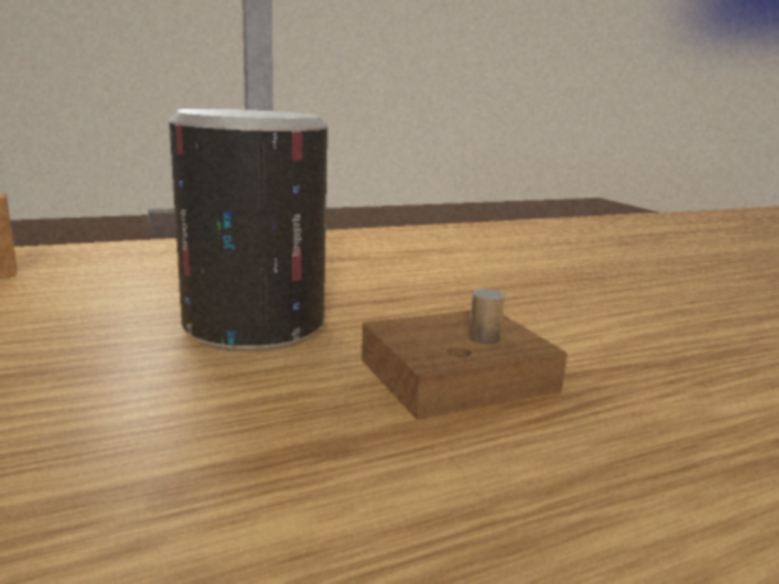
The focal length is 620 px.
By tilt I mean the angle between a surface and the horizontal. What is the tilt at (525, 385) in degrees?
90
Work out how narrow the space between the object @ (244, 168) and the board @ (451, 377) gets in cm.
3.1
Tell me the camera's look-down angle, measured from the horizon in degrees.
18
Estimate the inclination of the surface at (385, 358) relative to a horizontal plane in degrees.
89
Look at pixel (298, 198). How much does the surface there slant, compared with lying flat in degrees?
90
